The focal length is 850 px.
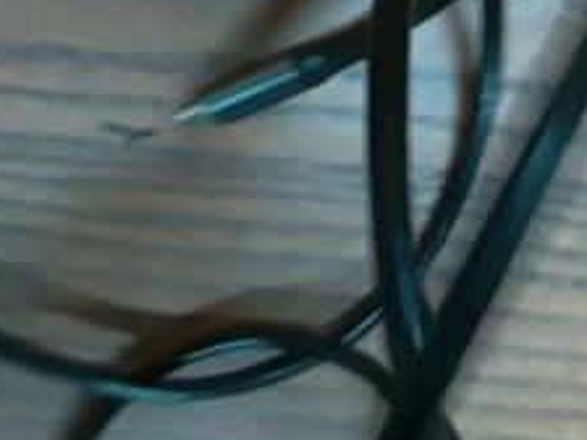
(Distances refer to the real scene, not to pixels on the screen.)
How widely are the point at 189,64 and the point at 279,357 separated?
65mm

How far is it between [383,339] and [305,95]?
5.5 cm

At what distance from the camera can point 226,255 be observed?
7.18 inches

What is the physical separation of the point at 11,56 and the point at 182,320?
0.06m

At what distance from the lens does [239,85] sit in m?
0.18

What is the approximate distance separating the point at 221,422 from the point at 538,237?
0.264 feet

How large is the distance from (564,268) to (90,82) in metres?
0.11

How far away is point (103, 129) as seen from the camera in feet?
0.58

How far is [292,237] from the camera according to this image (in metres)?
0.18

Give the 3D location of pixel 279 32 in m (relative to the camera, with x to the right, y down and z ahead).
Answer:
(-0.003, -0.039, 0.176)

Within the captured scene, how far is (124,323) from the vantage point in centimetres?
18.3

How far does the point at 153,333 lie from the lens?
0.18 m

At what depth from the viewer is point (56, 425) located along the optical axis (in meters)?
0.19

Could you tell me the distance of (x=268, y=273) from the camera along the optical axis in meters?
0.18

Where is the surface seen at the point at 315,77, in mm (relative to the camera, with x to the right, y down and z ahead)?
(5, -30, 177)

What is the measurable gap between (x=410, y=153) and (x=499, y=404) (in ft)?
0.20

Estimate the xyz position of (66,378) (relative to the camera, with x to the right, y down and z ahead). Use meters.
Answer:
(-0.047, 0.033, 0.184)

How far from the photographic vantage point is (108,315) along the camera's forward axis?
7.20 inches
